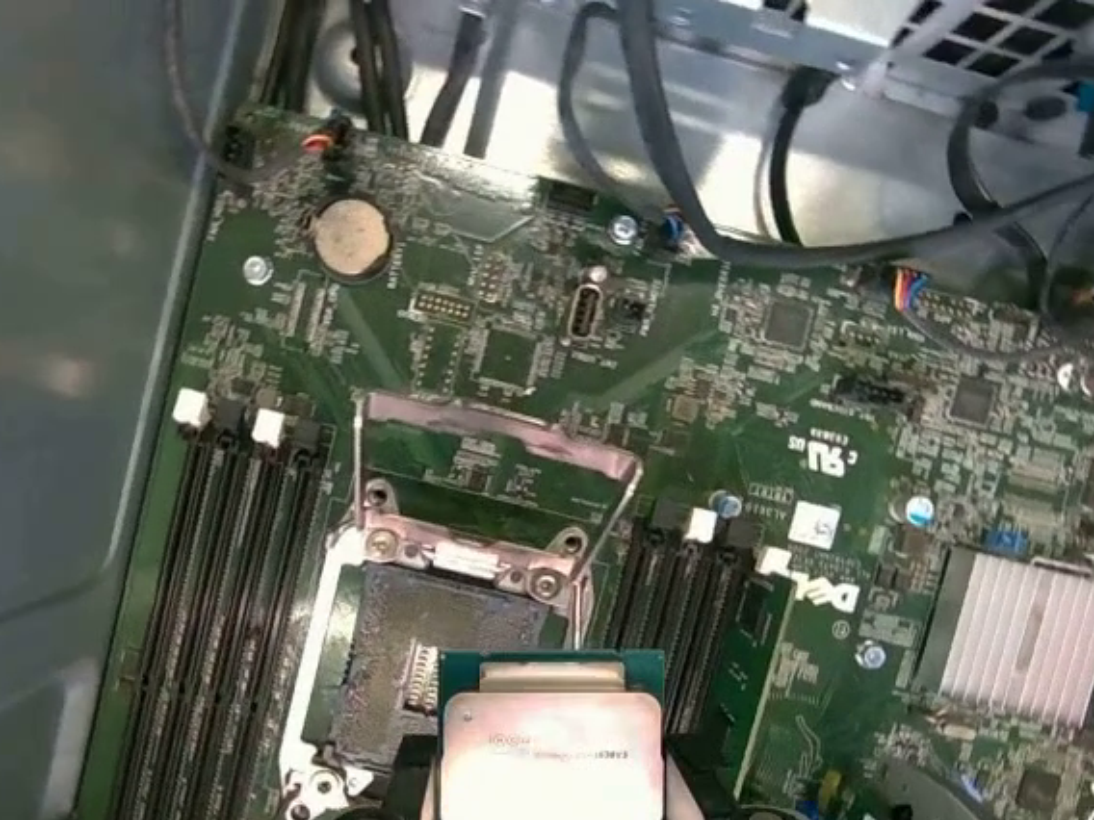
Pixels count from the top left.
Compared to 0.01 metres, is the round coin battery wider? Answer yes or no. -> Yes.
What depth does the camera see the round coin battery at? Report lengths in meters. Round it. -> 0.20 metres.
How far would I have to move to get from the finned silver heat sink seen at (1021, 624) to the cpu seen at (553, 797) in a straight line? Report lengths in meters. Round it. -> 0.15 metres.
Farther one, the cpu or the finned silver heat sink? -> The finned silver heat sink.
